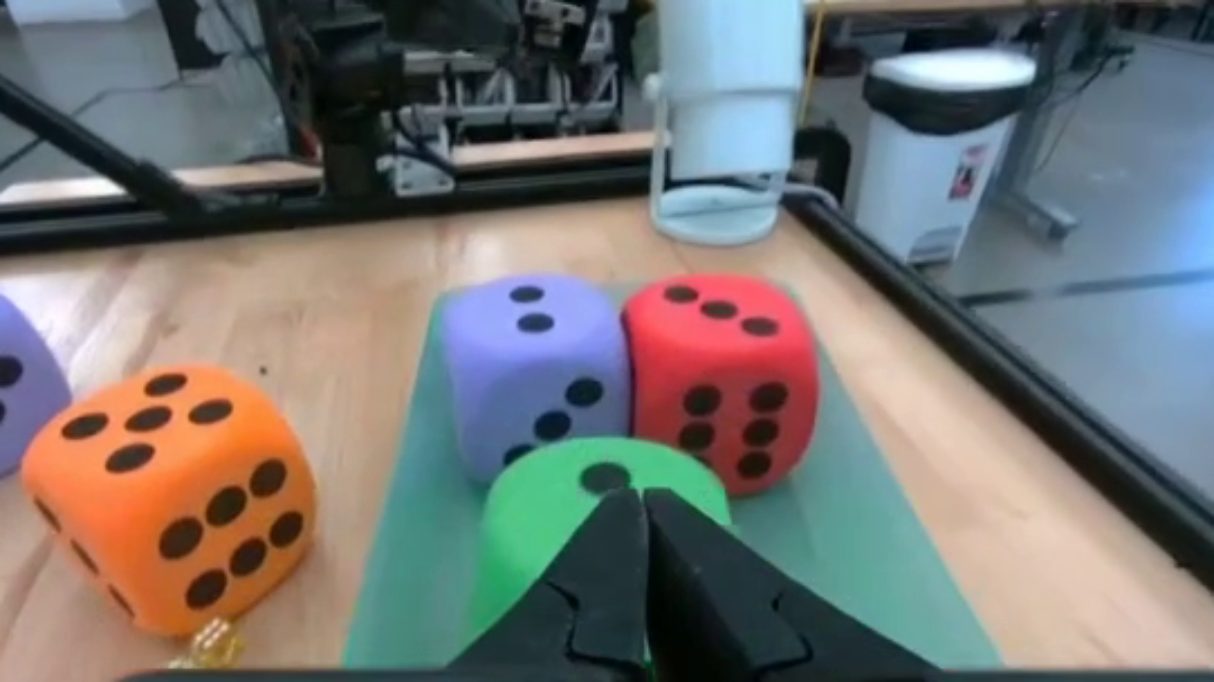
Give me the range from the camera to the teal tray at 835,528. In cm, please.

33 cm

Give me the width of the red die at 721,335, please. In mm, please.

78 mm

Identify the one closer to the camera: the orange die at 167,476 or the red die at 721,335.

the orange die

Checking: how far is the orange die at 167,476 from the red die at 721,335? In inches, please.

9 in

